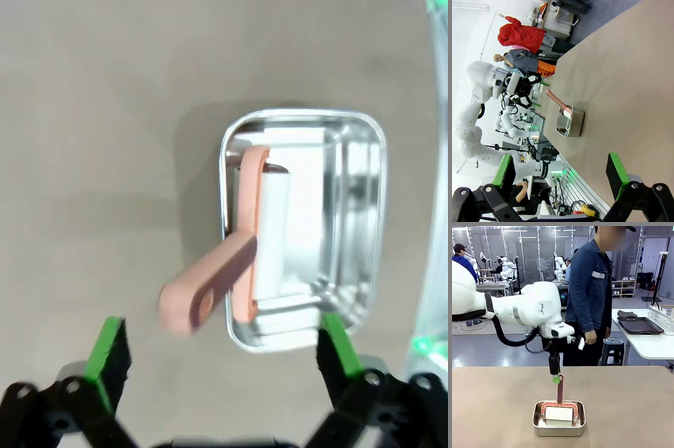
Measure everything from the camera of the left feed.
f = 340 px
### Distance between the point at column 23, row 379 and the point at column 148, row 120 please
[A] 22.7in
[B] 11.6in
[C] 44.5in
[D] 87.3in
[B]

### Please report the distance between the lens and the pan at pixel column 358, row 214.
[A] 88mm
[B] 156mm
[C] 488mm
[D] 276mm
[D]

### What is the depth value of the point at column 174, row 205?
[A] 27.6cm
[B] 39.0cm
[A]

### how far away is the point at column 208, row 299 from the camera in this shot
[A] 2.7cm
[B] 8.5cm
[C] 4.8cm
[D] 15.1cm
[D]

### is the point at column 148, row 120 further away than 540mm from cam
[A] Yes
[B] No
[B]

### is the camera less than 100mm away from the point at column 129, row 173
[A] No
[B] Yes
[A]

